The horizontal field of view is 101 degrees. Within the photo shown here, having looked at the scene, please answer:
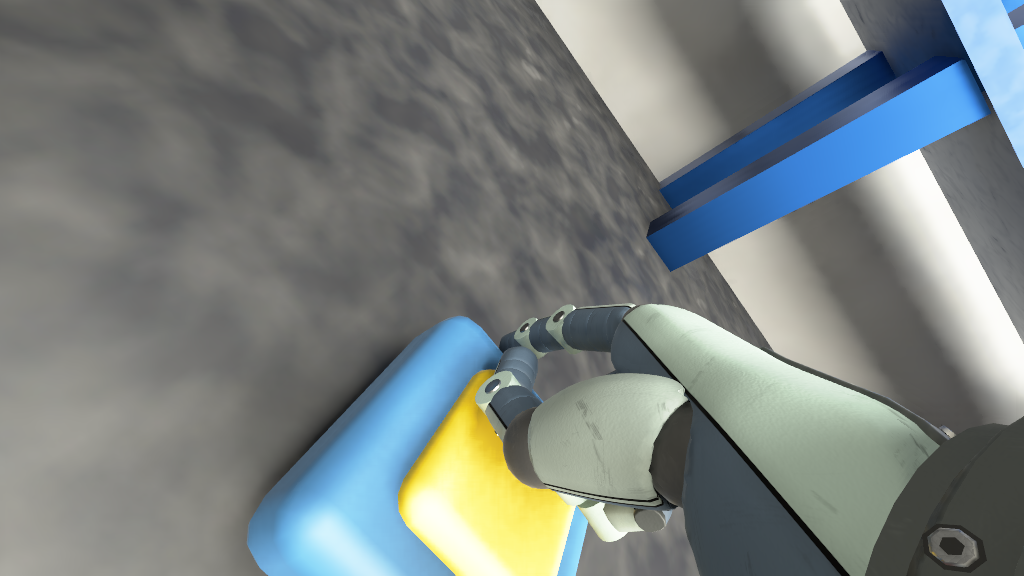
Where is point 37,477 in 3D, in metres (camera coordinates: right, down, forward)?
(-0.123, 0.049, 0.110)

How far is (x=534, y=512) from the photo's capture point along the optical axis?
13.3cm

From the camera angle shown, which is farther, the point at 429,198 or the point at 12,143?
the point at 429,198

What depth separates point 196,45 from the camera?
0.202 meters

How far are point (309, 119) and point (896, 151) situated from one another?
0.548 m

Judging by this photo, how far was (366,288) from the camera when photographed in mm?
211

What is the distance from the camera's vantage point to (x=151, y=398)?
134mm

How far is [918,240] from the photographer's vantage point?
0.779 metres

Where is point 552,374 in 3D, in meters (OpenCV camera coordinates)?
(0.027, 0.059, 0.289)

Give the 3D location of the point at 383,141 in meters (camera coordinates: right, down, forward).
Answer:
(-0.081, -0.093, 0.269)

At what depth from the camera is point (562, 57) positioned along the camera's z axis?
0.677 meters

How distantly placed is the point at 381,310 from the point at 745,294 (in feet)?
3.053

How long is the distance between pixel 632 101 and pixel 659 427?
0.883m

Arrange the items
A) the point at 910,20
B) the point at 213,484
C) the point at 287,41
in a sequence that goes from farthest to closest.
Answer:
the point at 910,20 > the point at 287,41 > the point at 213,484

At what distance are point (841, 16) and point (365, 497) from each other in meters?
0.930

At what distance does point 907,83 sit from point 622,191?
30.2 centimetres

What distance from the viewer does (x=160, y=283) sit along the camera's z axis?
0.149 metres

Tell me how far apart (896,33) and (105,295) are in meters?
0.740

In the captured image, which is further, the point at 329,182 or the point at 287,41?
the point at 287,41

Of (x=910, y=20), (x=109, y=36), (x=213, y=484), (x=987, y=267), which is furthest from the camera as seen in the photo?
(x=987, y=267)

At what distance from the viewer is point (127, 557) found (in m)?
0.115

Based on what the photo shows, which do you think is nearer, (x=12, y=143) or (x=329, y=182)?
(x=12, y=143)

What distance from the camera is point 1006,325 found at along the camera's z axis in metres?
0.793
